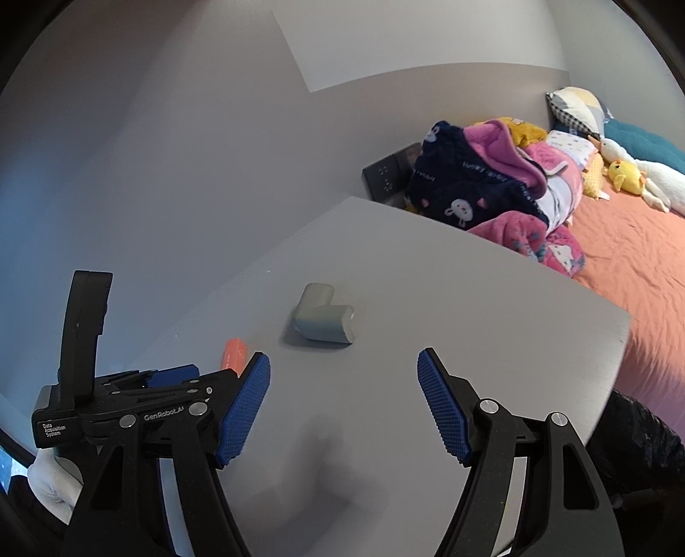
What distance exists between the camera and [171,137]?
10.50 inches

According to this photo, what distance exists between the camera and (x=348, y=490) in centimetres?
15.1

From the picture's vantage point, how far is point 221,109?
0.290 metres

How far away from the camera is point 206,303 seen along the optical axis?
0.400 meters

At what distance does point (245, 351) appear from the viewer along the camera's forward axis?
281 mm

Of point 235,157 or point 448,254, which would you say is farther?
point 235,157

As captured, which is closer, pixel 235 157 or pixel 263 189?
pixel 235 157

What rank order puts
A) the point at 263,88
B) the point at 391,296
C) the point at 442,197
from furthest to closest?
the point at 442,197 → the point at 263,88 → the point at 391,296

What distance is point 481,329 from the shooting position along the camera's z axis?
0.688ft

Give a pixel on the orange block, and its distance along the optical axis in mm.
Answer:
(233, 354), 266 mm

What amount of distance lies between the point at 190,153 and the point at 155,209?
3.83 inches

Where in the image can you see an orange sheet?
(633, 265)

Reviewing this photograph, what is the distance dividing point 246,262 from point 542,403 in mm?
453

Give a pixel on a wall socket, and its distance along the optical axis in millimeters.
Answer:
(385, 176), 504 millimeters

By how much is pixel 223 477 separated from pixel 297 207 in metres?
0.415

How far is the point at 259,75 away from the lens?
28.9cm

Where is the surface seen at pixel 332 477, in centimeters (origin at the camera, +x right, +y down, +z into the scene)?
(-1.0, 14.5, 16.2)

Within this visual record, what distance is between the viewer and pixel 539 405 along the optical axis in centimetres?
14.2

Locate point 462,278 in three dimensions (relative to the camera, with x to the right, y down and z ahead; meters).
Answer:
(0.123, -0.011, 0.258)

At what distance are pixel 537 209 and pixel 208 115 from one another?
1.739ft
